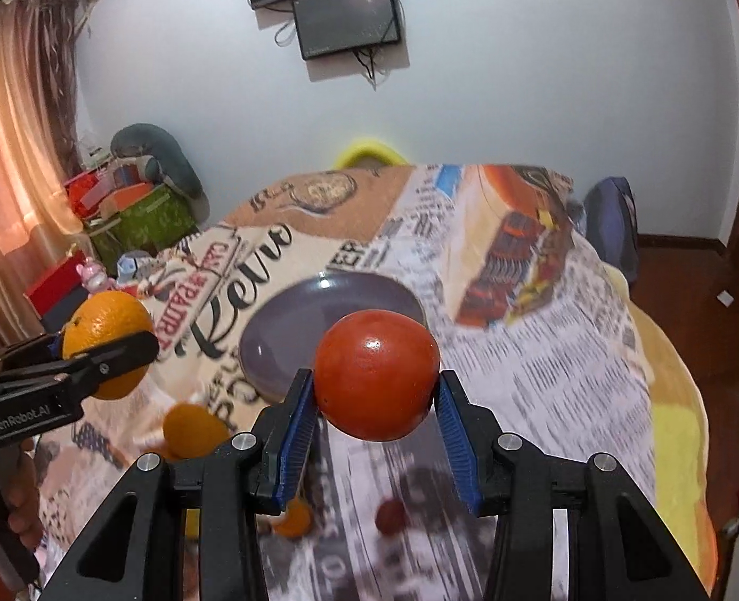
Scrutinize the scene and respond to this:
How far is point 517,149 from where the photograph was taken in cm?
118.0

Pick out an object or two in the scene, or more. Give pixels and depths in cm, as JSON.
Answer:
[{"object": "small red fruit", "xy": [390, 515], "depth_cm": 19.2}]

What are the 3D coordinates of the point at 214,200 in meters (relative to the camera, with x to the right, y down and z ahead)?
(-0.811, -0.522, 1.535)

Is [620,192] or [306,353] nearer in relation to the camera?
[306,353]

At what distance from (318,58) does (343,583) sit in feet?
4.872

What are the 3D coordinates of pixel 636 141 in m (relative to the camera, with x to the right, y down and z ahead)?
(1.206, -0.719, 0.992)

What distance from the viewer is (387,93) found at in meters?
1.132

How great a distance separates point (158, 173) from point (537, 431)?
175.6 cm

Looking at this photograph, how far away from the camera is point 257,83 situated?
1149 mm

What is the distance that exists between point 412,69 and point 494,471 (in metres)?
1.368

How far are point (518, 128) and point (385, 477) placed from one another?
136.7 cm

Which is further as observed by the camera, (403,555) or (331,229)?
(331,229)

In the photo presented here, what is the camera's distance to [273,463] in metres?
0.069

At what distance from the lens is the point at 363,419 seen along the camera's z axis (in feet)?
0.327

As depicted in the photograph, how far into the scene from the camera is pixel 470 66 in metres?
1.002

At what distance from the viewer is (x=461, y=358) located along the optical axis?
0.294 metres

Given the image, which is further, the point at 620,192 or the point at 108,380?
the point at 620,192

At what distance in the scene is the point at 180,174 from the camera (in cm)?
134.1
